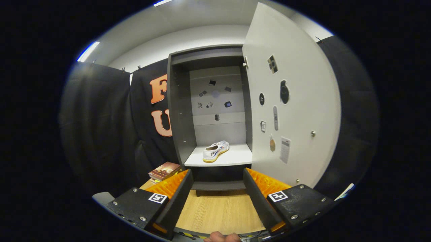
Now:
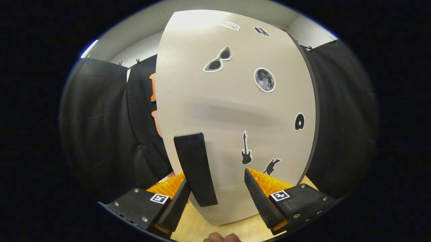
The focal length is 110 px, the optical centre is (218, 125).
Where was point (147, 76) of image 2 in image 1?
[148, 82]
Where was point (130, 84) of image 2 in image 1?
[133, 88]
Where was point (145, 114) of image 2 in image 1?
[146, 114]
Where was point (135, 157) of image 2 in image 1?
[136, 151]
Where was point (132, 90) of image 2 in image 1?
[134, 93]
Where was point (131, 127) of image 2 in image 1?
[133, 125]
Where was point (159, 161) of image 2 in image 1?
[156, 154]
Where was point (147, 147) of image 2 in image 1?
[147, 142]
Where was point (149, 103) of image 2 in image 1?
[149, 105]
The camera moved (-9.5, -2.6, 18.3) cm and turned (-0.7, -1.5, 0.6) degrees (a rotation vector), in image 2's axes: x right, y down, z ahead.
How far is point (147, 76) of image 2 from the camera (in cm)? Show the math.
In image 1: (148, 82)
Lens distortion: too large to triangulate
Depth by eye ~ 76.1 cm
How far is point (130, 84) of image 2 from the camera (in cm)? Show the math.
In image 1: (133, 88)
Lens distortion: too large to triangulate
Depth by eye ~ 73.8 cm
